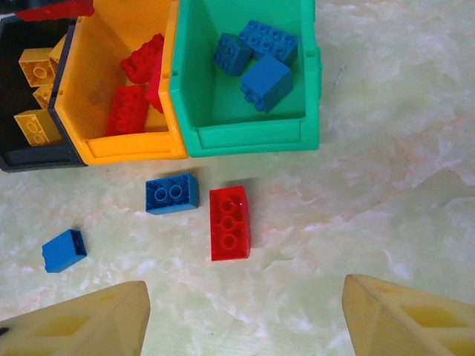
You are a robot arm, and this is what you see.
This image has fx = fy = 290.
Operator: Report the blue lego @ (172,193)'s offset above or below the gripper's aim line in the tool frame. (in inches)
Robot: Down 2.4 in
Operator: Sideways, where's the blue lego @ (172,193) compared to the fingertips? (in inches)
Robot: Left 2.7 in
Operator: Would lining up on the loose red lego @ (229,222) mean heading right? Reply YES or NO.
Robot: NO
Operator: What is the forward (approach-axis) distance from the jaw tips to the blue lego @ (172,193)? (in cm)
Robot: Approximately 18.1 cm
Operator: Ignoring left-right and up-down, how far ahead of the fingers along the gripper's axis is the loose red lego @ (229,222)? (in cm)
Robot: Approximately 15.0 cm
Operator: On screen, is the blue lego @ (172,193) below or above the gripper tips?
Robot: Above
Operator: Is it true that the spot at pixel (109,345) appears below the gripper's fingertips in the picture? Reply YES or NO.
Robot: YES
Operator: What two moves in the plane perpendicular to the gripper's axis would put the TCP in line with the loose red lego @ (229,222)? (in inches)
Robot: Left 0.4 in, down 2.9 in
